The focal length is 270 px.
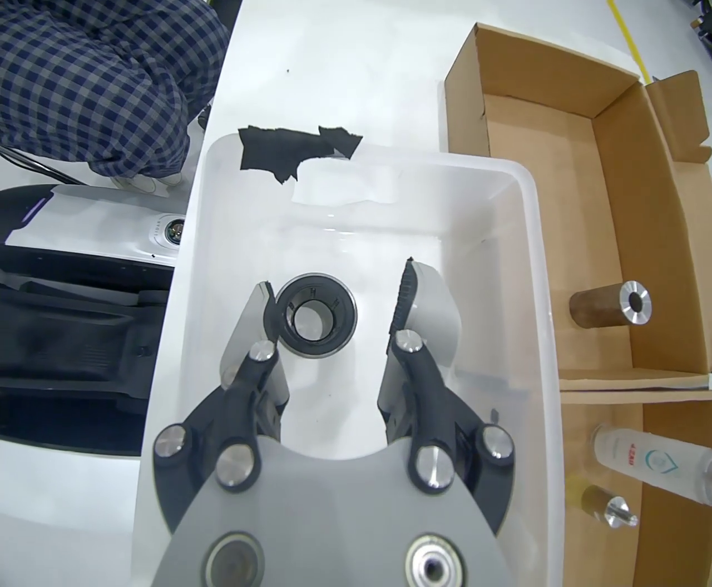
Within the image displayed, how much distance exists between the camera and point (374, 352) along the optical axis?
0.748ft

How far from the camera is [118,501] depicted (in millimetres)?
372

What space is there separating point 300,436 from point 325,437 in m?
0.020

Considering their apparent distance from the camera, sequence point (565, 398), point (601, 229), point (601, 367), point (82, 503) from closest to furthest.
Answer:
point (565, 398) < point (601, 367) < point (601, 229) < point (82, 503)

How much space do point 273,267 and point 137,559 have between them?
0.818 feet

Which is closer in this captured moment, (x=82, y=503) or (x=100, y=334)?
(x=82, y=503)

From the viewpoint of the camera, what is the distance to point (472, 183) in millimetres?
172

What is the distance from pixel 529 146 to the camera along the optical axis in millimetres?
286

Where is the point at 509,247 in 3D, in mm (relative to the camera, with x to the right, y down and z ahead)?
(106, -24, 169)

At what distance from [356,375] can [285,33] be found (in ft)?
1.212

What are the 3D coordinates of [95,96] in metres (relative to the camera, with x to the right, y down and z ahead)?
(-0.304, -0.227, 0.295)

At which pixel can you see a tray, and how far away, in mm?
(389,222), 233 mm

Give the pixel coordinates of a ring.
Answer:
(315, 322)

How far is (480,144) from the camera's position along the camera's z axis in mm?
210

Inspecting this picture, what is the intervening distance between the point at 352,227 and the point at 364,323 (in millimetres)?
86

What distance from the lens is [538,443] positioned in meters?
0.134

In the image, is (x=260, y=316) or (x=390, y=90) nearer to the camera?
(x=260, y=316)

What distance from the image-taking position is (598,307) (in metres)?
0.226

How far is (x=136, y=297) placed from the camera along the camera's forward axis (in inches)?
21.03
